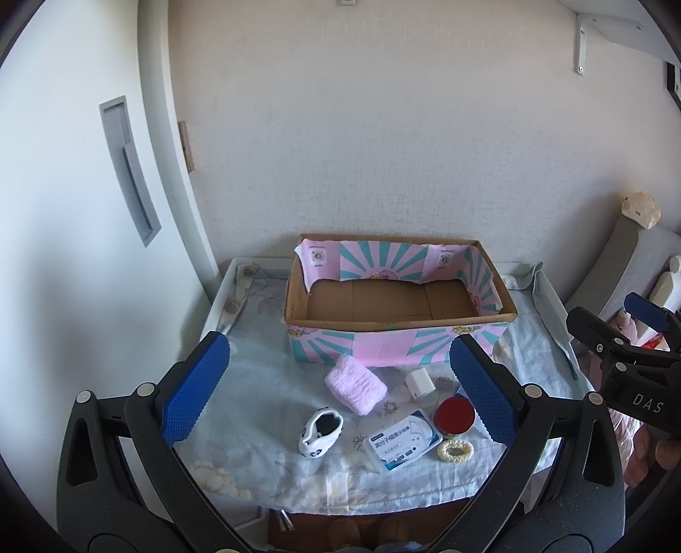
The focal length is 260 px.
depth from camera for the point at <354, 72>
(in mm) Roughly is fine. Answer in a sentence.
The distance from the camera to the point at <354, 72> is 278mm.
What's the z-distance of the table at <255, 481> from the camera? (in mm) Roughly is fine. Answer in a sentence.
In camera coordinates, the table at <255, 481> has a depth of 244mm.
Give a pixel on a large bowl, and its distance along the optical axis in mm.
I can't spot any large bowl.
